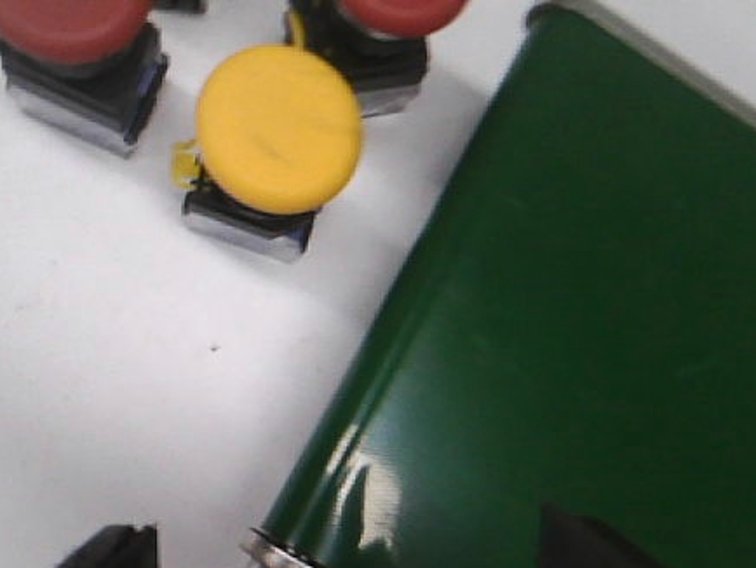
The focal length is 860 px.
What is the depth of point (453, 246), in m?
0.21
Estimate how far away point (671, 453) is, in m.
0.21
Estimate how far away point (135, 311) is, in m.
0.26
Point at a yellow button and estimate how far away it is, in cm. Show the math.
Pixel: (279, 121)
Edges: (279, 46), (279, 213)
Size in pixels = 213 - 46 = 167 px
Physical size ≈ 3.8 cm
Distance = focal length × physical size / size in pixels = 860 × 3.8 / 167 = 19.6 cm
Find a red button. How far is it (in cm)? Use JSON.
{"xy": [51, 30], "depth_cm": 18.4}
